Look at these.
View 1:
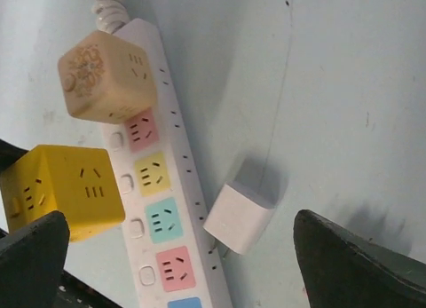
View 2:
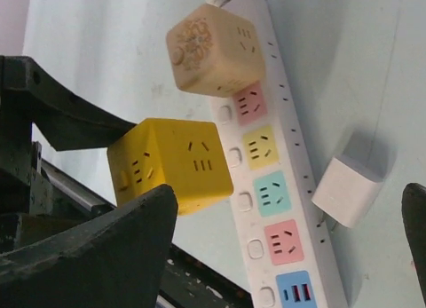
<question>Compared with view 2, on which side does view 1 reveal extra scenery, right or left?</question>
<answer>right</answer>
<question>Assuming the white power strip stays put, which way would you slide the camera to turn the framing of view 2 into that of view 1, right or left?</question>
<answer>right</answer>
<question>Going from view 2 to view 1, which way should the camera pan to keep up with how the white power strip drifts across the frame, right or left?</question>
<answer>left</answer>
